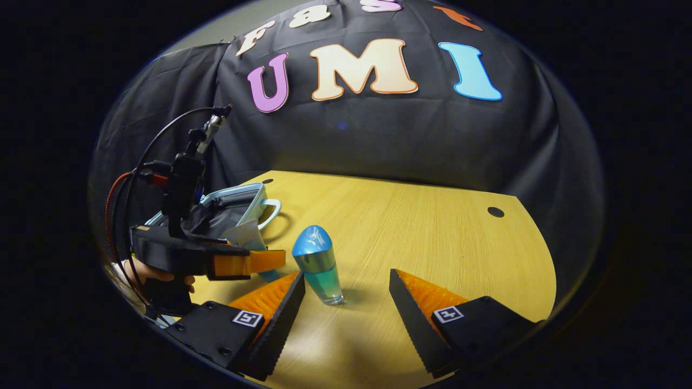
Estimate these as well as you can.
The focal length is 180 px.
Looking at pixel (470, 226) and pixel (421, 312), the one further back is pixel (470, 226).
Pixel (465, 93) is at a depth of 13.3 inches.
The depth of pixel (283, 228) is 15.8 inches.
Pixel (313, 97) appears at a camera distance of 20.7 inches.
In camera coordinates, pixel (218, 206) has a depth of 18.7 inches.
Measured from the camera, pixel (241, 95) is 24.7 inches away.
